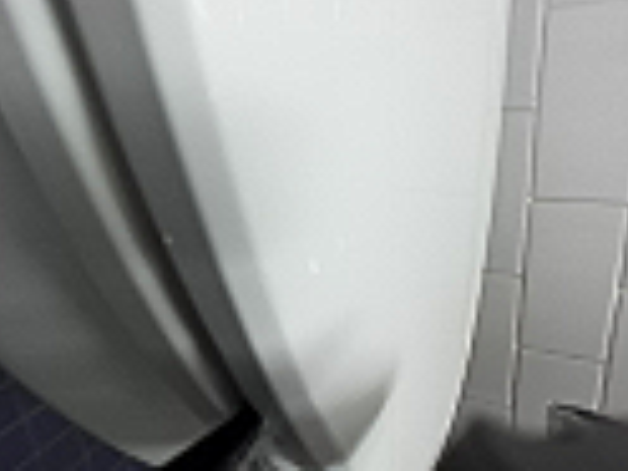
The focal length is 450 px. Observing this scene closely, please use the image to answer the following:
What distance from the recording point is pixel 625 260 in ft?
1.303

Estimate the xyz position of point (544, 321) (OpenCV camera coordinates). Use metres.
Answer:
(0.230, 0.086, 0.445)

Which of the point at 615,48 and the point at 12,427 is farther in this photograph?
the point at 12,427

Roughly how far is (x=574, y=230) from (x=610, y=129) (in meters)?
0.092

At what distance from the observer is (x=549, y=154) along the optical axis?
40.5cm

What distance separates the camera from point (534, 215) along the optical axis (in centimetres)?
42.4

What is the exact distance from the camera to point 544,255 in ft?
1.408

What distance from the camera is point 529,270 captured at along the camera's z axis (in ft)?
1.443

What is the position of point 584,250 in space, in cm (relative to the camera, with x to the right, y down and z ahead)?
(24.9, 1.4, 41.1)

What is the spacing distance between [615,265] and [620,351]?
0.283ft

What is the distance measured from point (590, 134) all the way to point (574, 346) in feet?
0.671

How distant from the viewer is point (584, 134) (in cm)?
38.7

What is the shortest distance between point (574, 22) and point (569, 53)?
0.91 inches

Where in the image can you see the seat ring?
(93,250)

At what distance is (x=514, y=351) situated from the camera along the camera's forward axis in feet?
1.540

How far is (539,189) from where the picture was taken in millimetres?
417

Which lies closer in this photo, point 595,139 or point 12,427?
point 595,139
